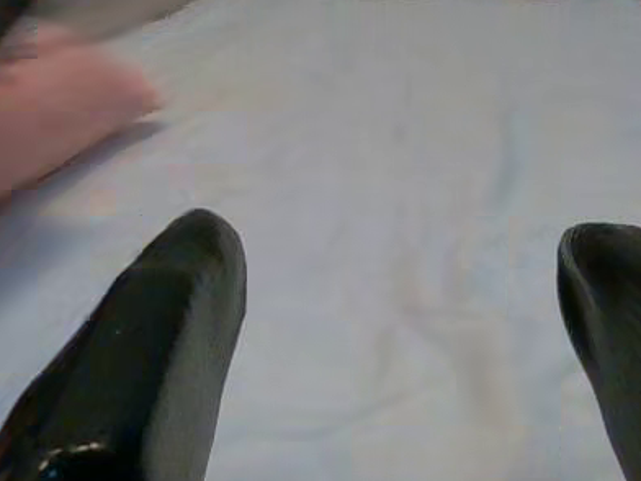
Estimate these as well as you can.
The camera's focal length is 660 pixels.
**Question:** Estimate the true distance between the point at [193, 303] and the point at [571, 157]. Measure in inches.
**Answer:** 20.7 inches

**Question:** Which lies at a shorter distance from the camera: the point at [479, 167] or the point at [259, 41]?
**Answer:** the point at [479, 167]

**Question:** Which of the point at [169, 26] or the point at [352, 265] is the shorter distance from the camera?
**Answer:** the point at [352, 265]

**Question:** Taking the point at [193, 303] as the closer one, how much farther is the point at [571, 157], in inches?
**Answer:** 18.5 inches

**Question:** How far does the point at [587, 149] lie from the point of view of this shot, in inches?
**Answer:** 21.9 inches

**Question:** Measure how far the point at [259, 41] and the point at [169, 26] are from each other. Measure in inches.
**Answer:** 5.7 inches

**Question:** Using depth, how far is the point at [587, 149] from the point at [479, 167], in inches?
**Answer:** 4.1 inches

